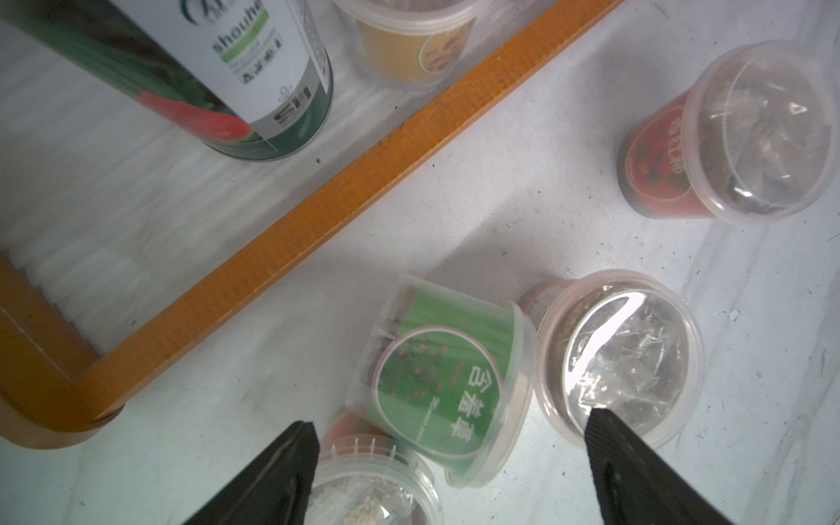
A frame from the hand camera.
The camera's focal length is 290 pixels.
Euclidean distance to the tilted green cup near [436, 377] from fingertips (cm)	1.9
